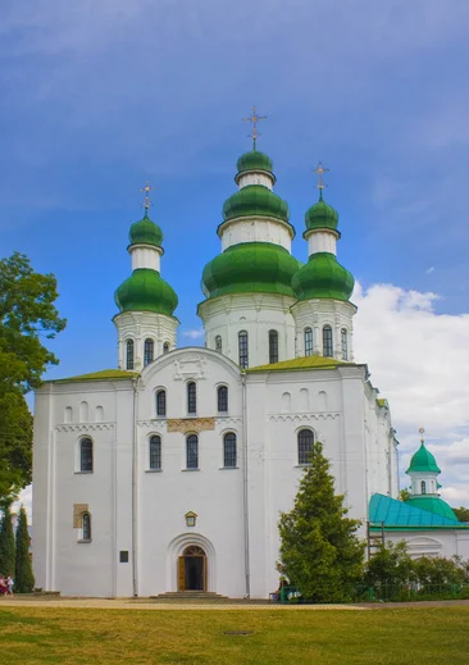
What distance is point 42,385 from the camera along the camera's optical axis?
35848mm

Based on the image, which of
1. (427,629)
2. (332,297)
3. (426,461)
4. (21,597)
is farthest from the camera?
(426,461)

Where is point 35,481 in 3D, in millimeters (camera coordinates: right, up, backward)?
(-8116, -6054, -35377)

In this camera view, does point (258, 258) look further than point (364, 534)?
Yes

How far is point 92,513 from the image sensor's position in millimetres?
34499

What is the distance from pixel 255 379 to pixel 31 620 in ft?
51.0

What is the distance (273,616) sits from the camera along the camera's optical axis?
21.2 metres

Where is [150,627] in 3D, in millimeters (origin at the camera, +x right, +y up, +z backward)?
(-1847, -6485, -19106)

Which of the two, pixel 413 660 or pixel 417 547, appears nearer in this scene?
pixel 413 660

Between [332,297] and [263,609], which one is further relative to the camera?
[332,297]

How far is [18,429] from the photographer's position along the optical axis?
1266 inches

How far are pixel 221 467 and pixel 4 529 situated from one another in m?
11.5

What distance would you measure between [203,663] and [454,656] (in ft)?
13.8

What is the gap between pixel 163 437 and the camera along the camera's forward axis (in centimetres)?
3459

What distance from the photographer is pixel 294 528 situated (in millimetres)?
27713

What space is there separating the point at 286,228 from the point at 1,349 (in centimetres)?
1706

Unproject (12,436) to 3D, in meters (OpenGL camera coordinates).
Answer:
(-8.05, -3.76, -31.44)

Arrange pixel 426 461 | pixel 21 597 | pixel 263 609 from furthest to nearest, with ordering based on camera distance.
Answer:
pixel 426 461, pixel 21 597, pixel 263 609

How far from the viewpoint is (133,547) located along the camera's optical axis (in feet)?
110

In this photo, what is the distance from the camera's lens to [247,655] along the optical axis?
49.5 feet

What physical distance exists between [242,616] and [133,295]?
2319 cm

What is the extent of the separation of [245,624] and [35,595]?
15.0 meters

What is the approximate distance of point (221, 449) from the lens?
33.9m
